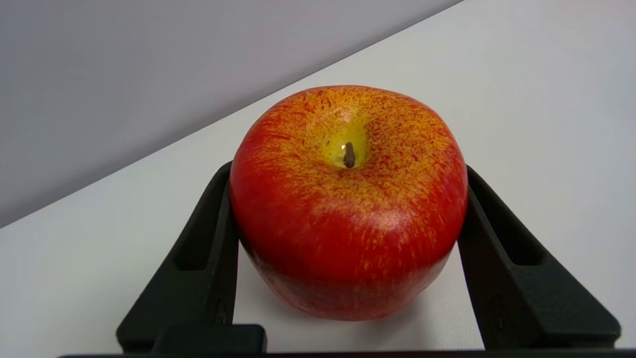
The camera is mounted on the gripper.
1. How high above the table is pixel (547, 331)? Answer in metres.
0.076
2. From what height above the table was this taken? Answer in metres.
0.146
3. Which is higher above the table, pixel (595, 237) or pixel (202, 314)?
pixel (202, 314)
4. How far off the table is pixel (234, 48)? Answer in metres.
0.042
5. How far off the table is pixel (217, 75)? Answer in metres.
0.030
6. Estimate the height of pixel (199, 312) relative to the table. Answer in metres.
0.080
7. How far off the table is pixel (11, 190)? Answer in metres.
0.017
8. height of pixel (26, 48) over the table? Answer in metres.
0.078
